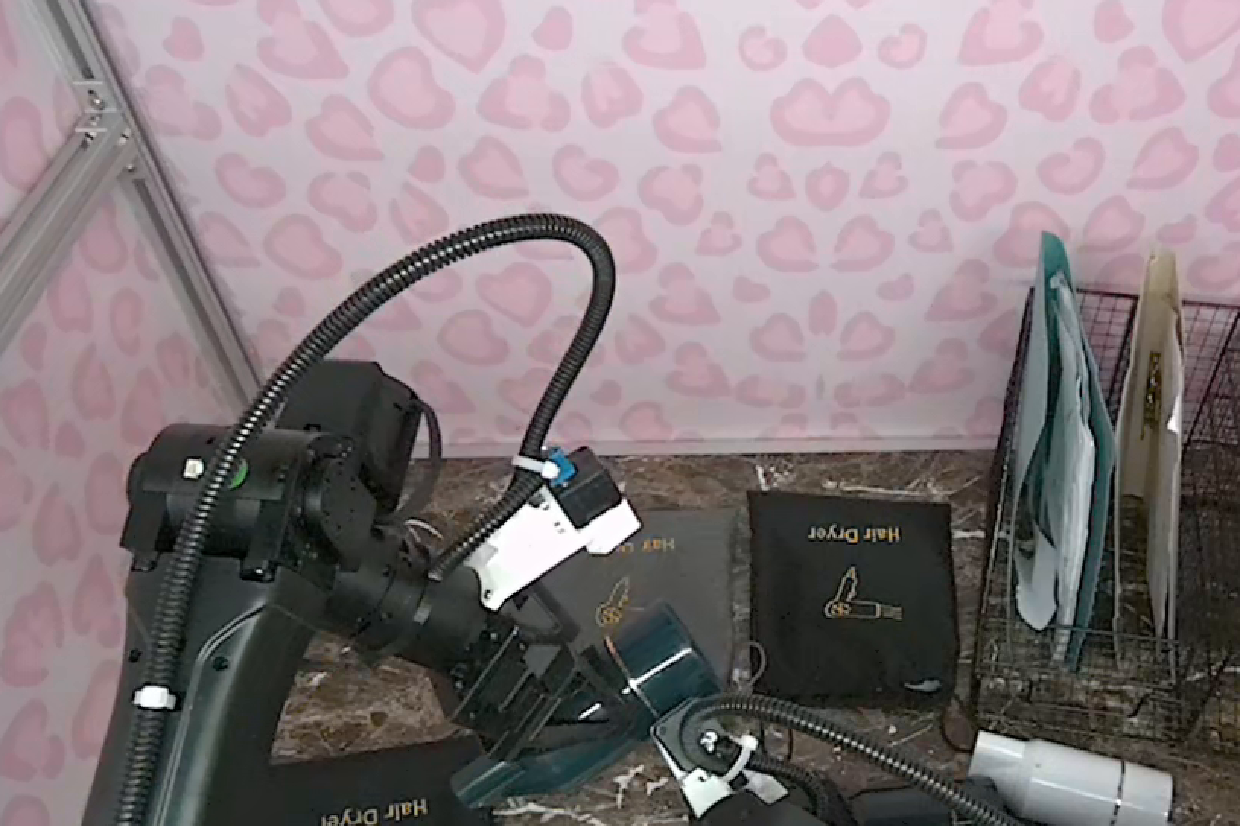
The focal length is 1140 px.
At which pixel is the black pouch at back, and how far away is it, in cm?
(837, 581), 111.9 cm
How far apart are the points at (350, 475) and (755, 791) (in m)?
0.260
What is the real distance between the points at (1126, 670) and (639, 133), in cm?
65.5
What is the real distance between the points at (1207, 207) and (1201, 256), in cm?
5.1
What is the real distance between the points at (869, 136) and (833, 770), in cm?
55.9
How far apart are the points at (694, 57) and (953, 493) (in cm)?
50.0
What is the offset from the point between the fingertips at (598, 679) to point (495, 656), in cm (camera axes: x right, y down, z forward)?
-3.7, -2.3, -10.2
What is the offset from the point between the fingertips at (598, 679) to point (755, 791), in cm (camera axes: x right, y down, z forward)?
9.3, 5.1, -7.2
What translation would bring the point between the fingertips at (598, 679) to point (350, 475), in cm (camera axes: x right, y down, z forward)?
-8.3, -11.0, -17.4
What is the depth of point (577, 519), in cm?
59.2
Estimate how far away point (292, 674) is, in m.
0.478
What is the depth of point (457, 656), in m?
0.586
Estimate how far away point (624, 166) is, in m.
1.026
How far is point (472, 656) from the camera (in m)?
0.586
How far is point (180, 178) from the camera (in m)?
1.023
